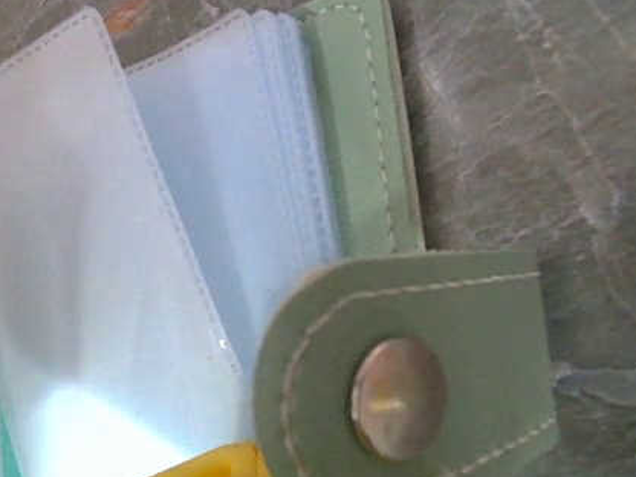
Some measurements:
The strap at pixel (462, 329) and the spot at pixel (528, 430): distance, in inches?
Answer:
Approx. 0.6 inches.
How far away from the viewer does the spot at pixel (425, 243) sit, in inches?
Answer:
Approx. 3.4 inches.
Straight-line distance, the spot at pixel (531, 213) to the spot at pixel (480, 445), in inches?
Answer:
Approx. 1.3 inches.
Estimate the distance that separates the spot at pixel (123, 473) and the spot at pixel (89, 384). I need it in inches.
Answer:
Approx. 0.6 inches.
